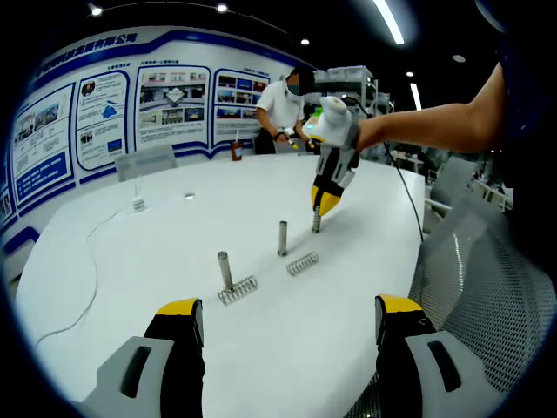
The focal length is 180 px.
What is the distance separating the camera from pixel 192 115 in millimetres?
1733

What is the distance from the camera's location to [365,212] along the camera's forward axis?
1.519ft

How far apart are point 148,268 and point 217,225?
0.173m

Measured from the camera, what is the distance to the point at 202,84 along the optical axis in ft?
5.306

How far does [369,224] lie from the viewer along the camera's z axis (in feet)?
1.332

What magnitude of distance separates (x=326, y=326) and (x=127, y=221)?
1.616ft

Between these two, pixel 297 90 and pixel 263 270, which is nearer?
pixel 263 270

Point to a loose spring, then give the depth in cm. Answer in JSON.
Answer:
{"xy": [238, 289], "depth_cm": 22.1}

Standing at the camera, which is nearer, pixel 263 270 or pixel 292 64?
pixel 263 270

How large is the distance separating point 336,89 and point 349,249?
279.2 cm

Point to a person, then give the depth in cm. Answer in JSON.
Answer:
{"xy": [284, 109], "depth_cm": 135.4}

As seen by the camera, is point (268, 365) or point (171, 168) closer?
point (268, 365)

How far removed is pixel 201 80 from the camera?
5.201ft

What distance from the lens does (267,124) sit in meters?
1.319

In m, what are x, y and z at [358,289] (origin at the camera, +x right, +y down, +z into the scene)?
(0.104, 0.105, 0.226)

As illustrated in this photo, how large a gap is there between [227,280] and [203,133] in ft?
7.249

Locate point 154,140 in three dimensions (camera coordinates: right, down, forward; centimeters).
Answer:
(-140.2, -79.9, 152.7)

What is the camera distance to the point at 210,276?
0.776 ft

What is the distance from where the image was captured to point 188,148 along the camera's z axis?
1871 millimetres
